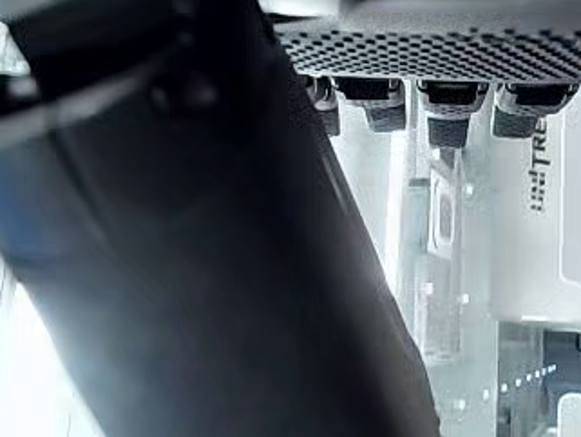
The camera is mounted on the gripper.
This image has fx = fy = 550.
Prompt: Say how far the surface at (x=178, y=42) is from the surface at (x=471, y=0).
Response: ~2.8 centimeters

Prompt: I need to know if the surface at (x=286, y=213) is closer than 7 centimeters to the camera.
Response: yes

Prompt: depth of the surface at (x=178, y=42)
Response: Looks like 4.7 centimeters.

